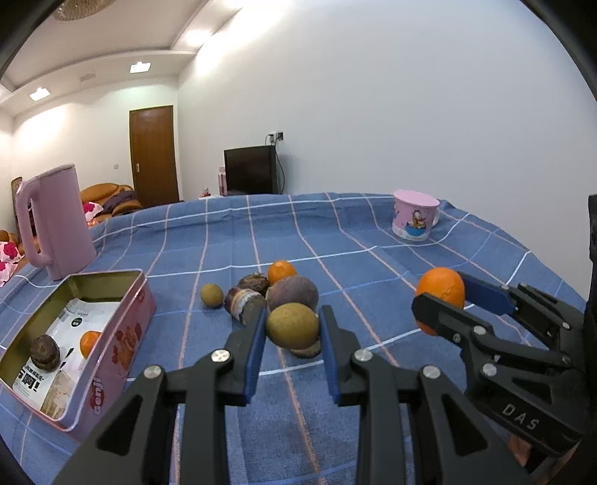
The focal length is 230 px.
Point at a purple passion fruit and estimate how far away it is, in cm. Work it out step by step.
Position in the image: (293, 293)
Opposite edges: (266, 293), (318, 292)
Size in the image = sqrt((318 - 266)**2 + (293 - 292)**2) = 52 px
Physical size ~ 4.8 cm
Depth = focal length * physical size / size in the image = 230 * 4.8 / 52 = 21.2 cm
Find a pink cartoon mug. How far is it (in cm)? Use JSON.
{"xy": [414, 218], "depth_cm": 39.5}
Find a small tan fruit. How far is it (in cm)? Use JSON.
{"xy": [211, 295], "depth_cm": 23.4}
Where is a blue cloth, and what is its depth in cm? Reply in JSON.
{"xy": [373, 269], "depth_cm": 30.9}
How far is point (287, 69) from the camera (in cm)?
131.6
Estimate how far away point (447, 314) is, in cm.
10.2
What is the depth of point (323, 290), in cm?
27.2
